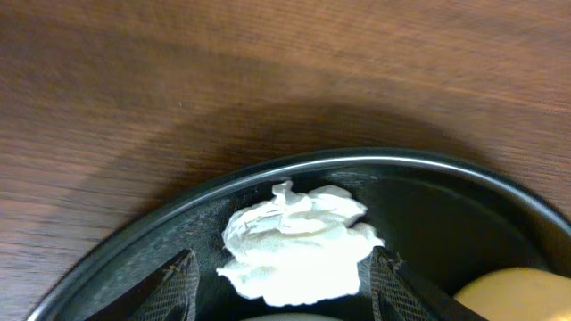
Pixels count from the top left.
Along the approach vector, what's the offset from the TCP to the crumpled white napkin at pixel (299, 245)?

Roughly 0.025 m

